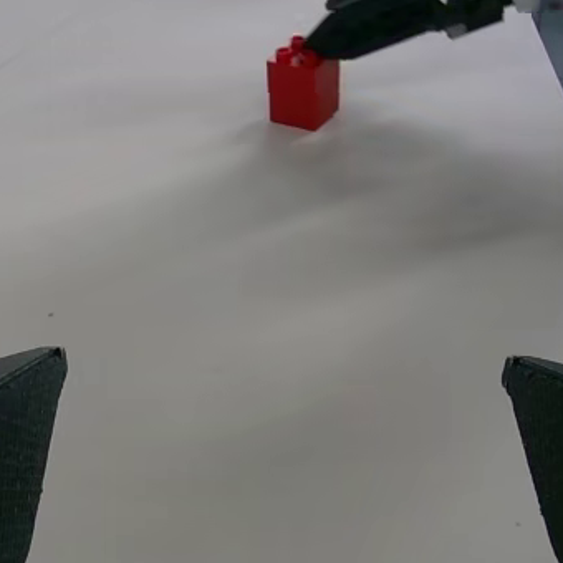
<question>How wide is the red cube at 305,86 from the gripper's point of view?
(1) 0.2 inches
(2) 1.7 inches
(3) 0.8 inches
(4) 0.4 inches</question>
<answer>(2) 1.7 inches</answer>
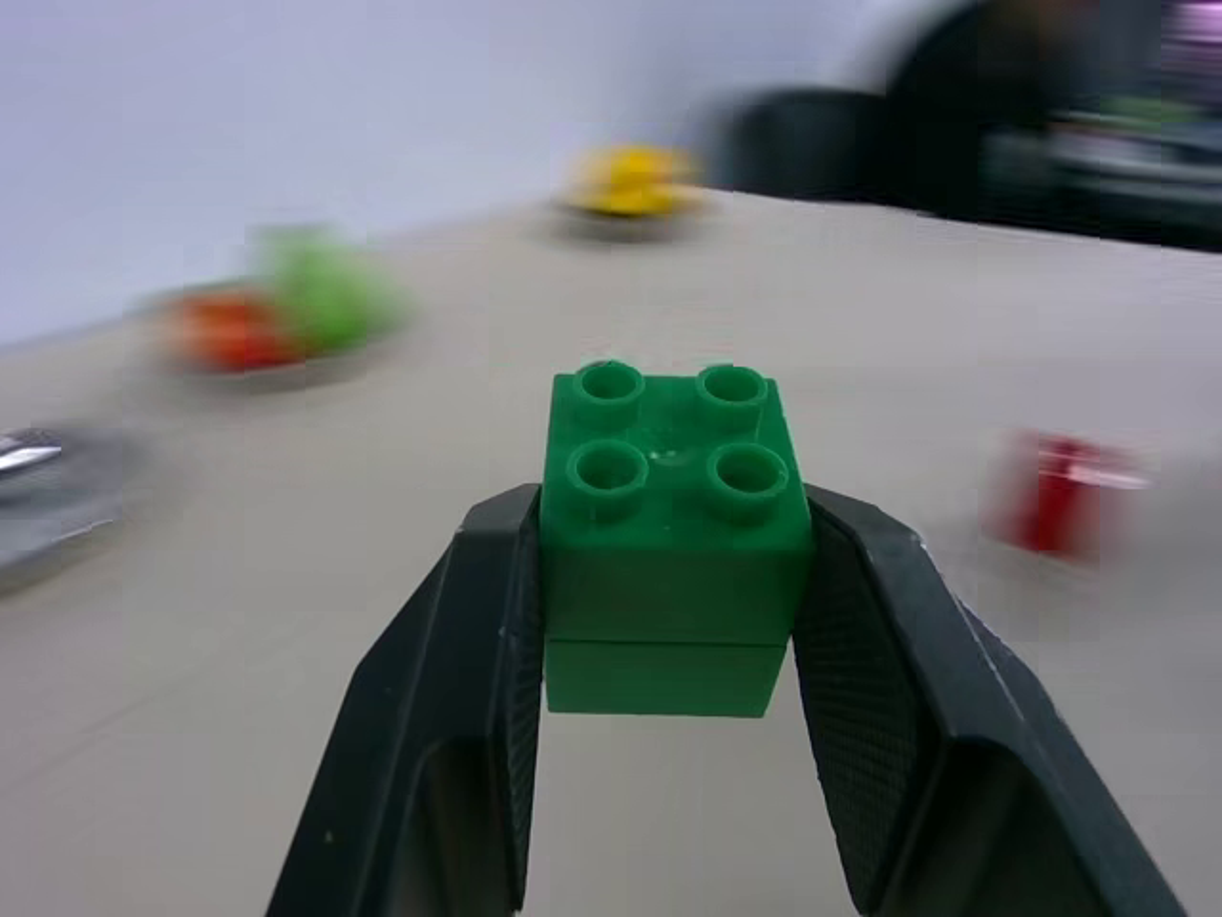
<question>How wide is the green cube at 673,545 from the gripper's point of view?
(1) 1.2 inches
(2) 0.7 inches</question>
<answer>(1) 1.2 inches</answer>
